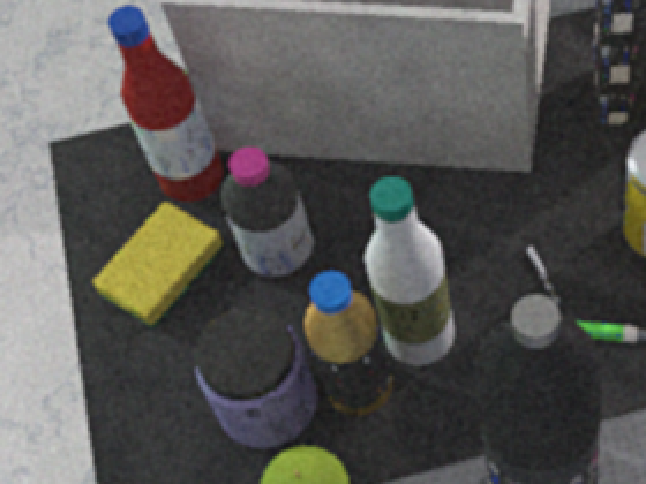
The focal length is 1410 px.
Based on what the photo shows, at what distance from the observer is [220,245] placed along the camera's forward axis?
130.6 centimetres

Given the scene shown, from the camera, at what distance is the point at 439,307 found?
115.7 cm

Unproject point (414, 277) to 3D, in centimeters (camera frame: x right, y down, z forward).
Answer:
(7.1, 2.8, 110.1)

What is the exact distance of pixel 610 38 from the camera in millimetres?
1209

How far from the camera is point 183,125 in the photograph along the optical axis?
49.31 inches

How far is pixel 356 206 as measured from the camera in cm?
131.6

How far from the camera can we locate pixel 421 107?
1247 mm

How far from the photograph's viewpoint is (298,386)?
1.15m

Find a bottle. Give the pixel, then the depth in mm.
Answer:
[347,346], 1102 mm

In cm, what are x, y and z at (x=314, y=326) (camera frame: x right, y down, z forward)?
(-0.5, 6.5, 110.1)

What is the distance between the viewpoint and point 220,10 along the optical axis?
1.18 meters
